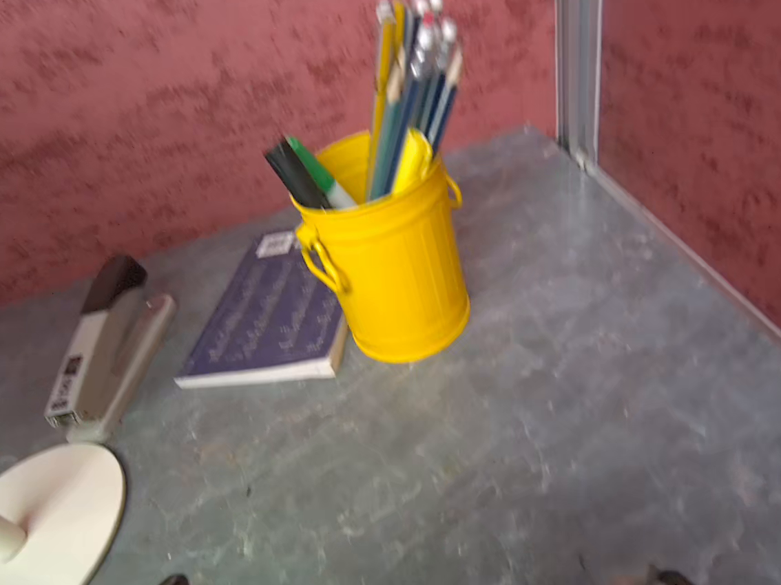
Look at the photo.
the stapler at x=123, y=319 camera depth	37.9 cm
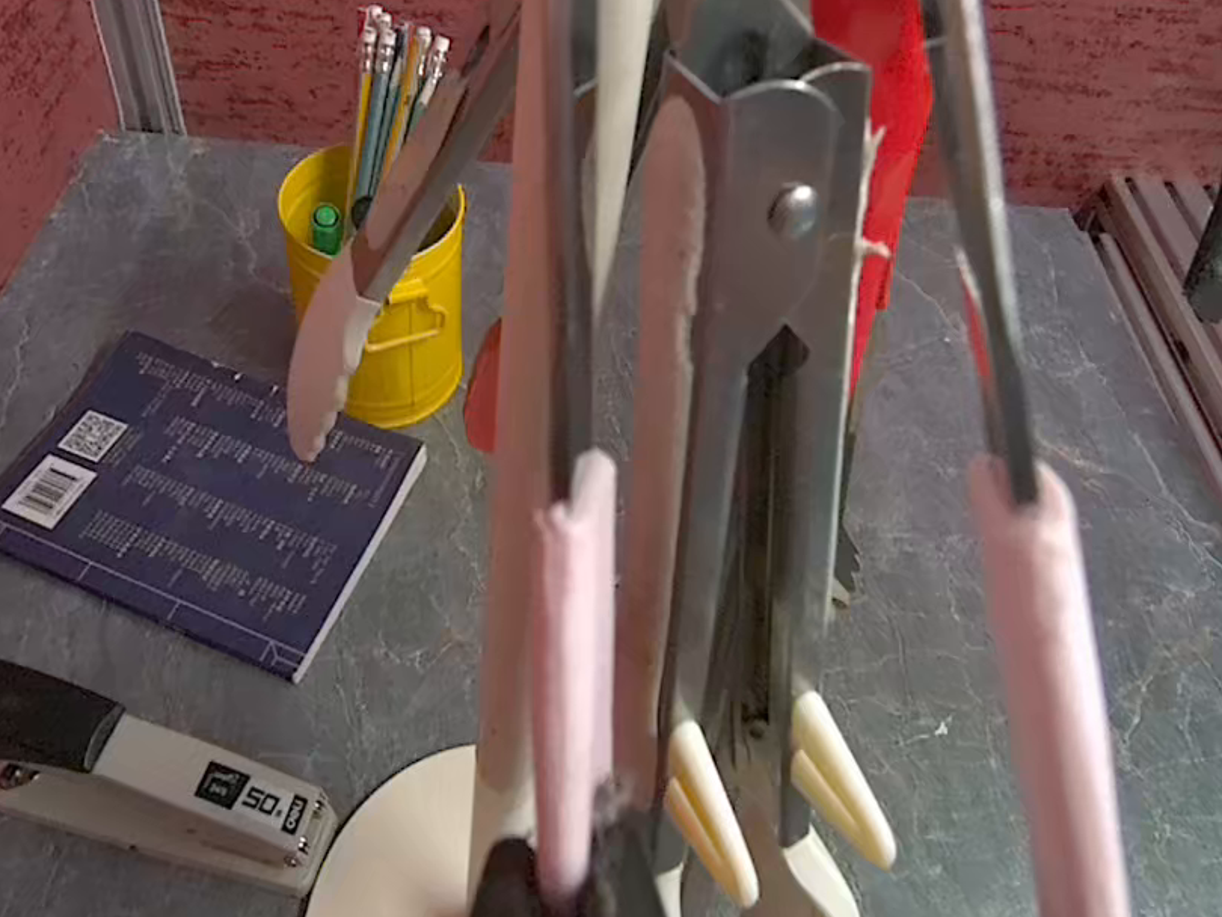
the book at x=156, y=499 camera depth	50.6 cm
